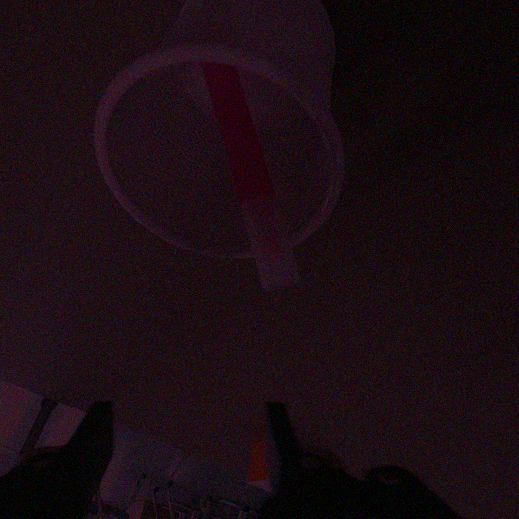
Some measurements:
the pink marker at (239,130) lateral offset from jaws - 2.0 centimeters to the right.
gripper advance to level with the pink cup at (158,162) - 3.1 centimeters.
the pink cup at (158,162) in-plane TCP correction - 1.5 centimeters to the left; 10.5 centimeters up.
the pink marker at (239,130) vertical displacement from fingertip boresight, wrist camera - 11.4 centimeters up.
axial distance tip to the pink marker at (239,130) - 0.6 centimeters.
